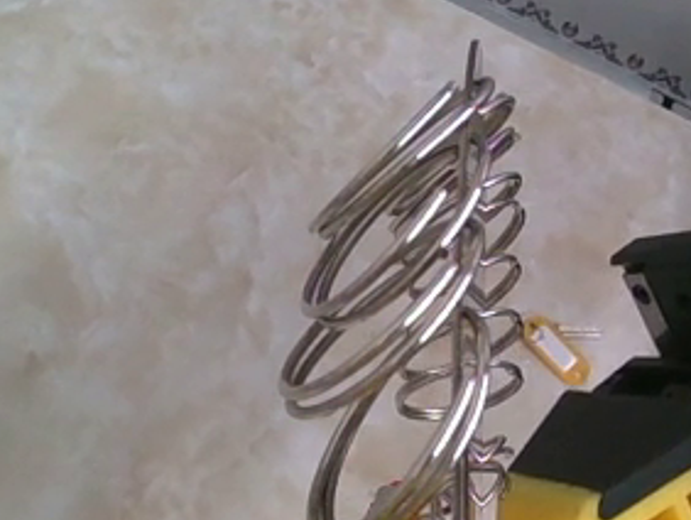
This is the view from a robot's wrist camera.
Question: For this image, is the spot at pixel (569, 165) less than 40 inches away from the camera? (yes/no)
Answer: Yes.

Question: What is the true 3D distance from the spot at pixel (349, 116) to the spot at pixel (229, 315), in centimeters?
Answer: 16.9 centimeters.

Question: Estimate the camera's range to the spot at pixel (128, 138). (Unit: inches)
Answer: 22.7 inches.

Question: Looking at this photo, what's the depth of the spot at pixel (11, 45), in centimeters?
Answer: 59.4 centimeters.

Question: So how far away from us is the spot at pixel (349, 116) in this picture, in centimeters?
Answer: 62.7 centimeters.

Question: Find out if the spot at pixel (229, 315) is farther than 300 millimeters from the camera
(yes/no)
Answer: Yes.

